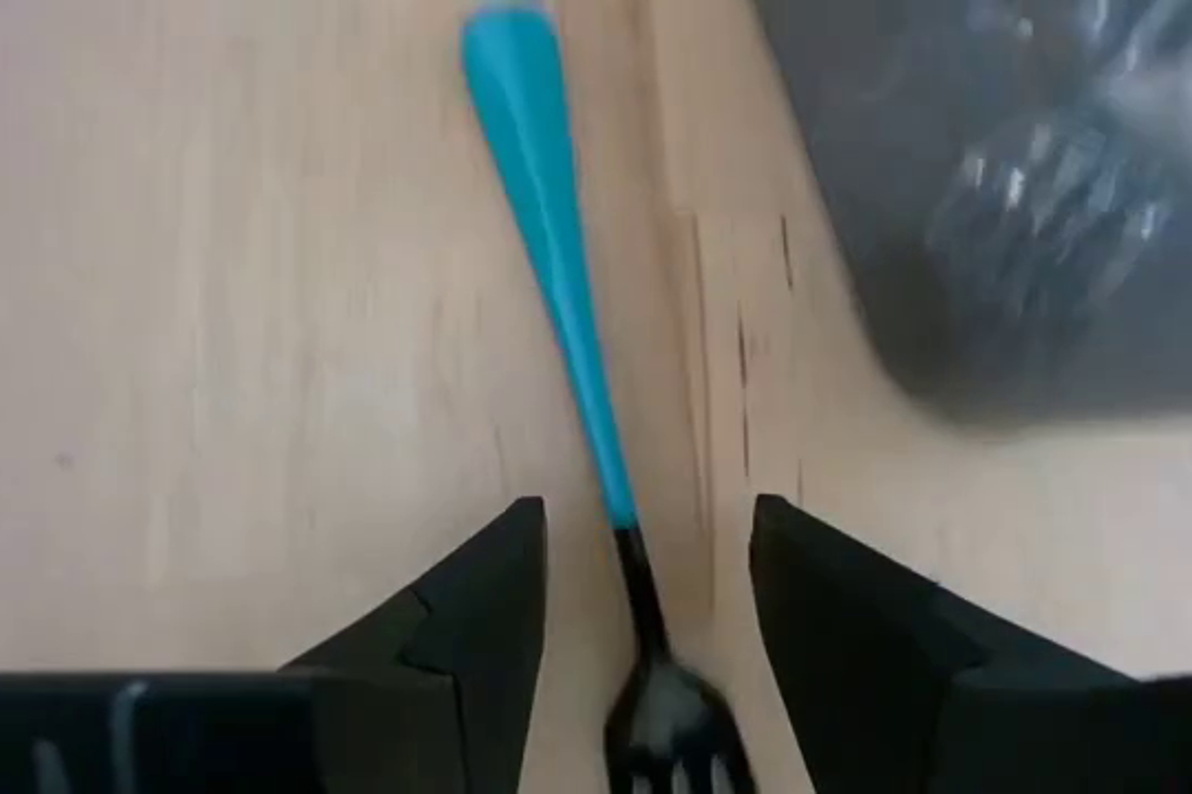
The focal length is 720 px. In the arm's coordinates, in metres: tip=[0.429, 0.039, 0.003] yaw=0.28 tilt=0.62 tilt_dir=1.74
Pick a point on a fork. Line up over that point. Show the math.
Fork: pixel (559, 287)
Going straight down, the gripper lands at: (647, 526)
Gap right in the picture ≈ -0.015 m
Gap up in the picture ≈ 0.041 m
Picture right, in the arm's axes = (cos(yaw), sin(yaw)) = (cos(0.28), sin(0.28)) = (0.961, 0.276)
Picture up, in the arm's axes = (-sin(yaw), cos(yaw)) = (-0.276, 0.961)
Move = gap right × picture right + gap up × picture up = -0.015 × (0.961, 0.276) + 0.041 × (-0.276, 0.961) = (-0.026, 0.035) m
Goal = tip + move = (0.429, 0.039) + (-0.026, 0.035) = (0.403, 0.074) m
Distance to move = √((-0.026)² + 0.035²) = 0.044 m
Lined up before moving (within 0.02 m)? 0.044 ≥ 0.02, so no
